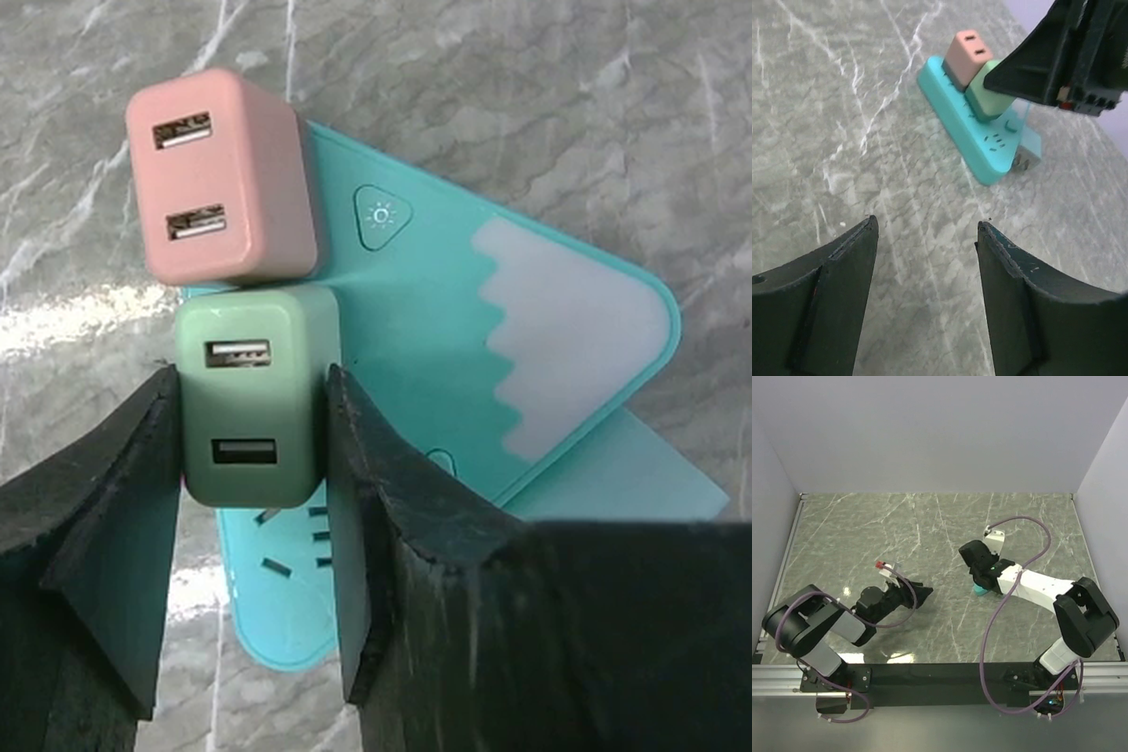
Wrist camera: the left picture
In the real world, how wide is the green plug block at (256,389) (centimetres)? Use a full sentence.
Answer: The width of the green plug block at (256,389) is 2.6 centimetres.
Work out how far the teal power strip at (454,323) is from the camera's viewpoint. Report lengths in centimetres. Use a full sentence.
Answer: The teal power strip at (454,323) is at a depth of 17.4 centimetres.
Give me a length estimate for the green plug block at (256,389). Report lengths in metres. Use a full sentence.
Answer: At full length, the green plug block at (256,389) measures close to 0.041 metres.
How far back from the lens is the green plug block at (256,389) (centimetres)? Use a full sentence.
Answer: Seen from the camera, the green plug block at (256,389) lies at a depth of 13.7 centimetres.
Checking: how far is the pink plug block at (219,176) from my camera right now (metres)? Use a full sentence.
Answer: The distance from the camera to the pink plug block at (219,176) is 0.141 metres.
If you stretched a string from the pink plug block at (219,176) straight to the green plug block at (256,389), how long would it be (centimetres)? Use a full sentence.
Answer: The segment joining the pink plug block at (219,176) and the green plug block at (256,389) has a length of 4.1 centimetres.
